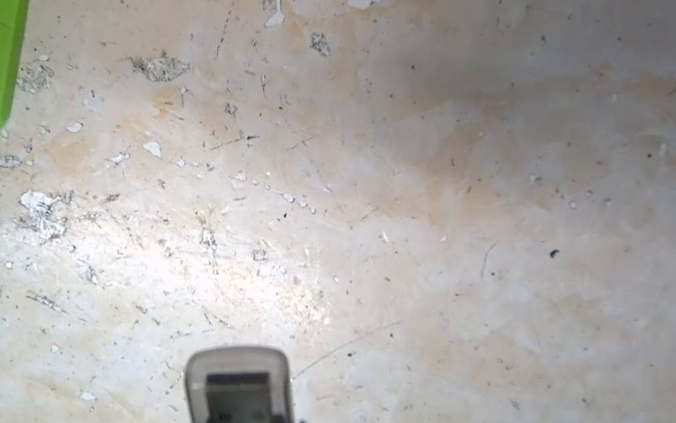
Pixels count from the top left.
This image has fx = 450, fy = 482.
distance between point (66, 294) and point (34, 192) (centimetres): 5
point (658, 249) vs point (471, 78) closest: point (471, 78)
viewer distance to point (495, 94) (centimetres): 20
